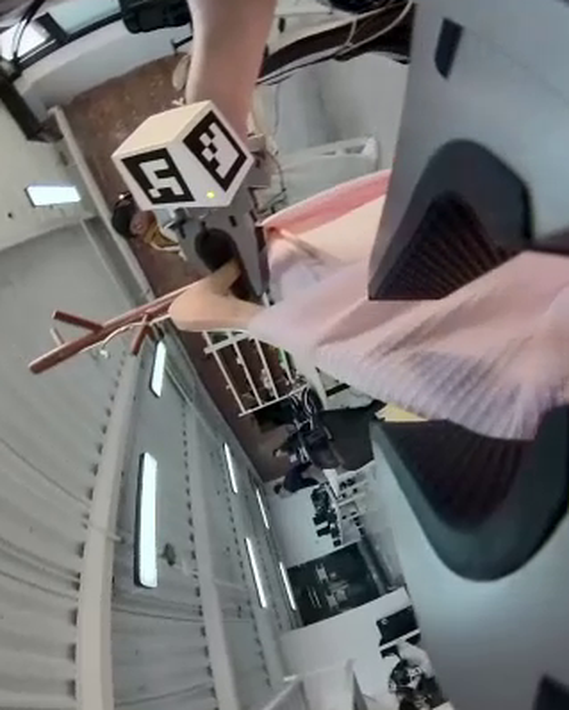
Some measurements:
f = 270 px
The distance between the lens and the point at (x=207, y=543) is 3.0 m.
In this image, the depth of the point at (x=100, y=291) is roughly 3.2 m.
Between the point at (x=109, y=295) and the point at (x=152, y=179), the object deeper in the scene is the point at (x=109, y=295).
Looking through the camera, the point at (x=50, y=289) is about 2.1 m away.
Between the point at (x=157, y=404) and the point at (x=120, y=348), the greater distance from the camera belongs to the point at (x=157, y=404).
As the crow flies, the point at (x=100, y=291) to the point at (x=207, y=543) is 3.8 m.
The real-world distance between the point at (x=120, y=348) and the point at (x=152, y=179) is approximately 3.8 m.
